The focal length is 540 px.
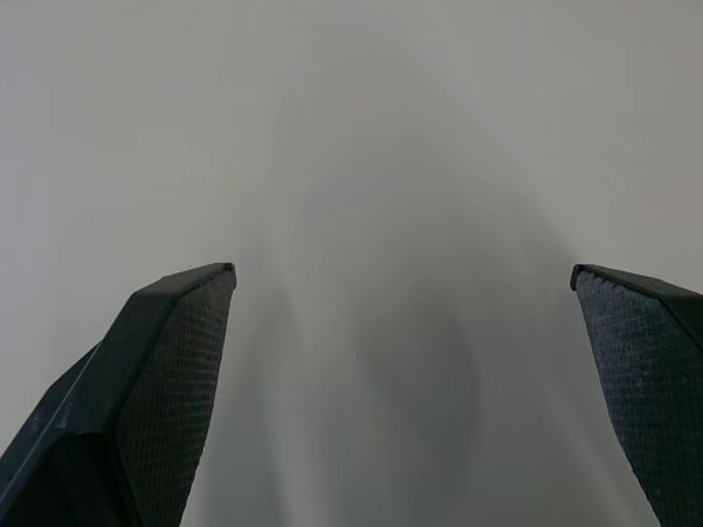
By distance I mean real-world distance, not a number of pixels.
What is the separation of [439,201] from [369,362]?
5.1cm

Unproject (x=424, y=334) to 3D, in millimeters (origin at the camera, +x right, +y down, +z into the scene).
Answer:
(16, 16, 122)

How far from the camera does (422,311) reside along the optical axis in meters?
0.13

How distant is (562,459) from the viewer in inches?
3.84

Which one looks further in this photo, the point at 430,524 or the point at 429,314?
the point at 429,314

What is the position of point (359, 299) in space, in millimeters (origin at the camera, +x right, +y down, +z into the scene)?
(2, 8, 130)

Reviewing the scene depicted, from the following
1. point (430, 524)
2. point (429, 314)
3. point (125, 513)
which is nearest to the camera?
point (125, 513)

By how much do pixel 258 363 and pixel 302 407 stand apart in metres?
0.01

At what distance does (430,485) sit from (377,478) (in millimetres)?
10

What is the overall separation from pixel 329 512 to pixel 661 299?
69mm

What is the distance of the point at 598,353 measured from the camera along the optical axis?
93 mm

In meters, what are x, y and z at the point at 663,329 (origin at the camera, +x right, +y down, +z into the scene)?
(0.043, 0.009, 0.074)

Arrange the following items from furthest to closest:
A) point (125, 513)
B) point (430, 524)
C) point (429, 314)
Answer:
point (429, 314), point (430, 524), point (125, 513)

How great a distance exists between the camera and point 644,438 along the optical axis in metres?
0.08

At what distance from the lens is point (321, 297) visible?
5.17 inches

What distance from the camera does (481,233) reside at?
0.14 metres

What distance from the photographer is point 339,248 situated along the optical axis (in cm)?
14.0

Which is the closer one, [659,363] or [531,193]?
[659,363]

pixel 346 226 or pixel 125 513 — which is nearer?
pixel 125 513

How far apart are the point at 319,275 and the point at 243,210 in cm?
3.1

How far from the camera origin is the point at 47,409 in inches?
2.40

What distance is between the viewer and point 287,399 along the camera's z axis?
116 mm
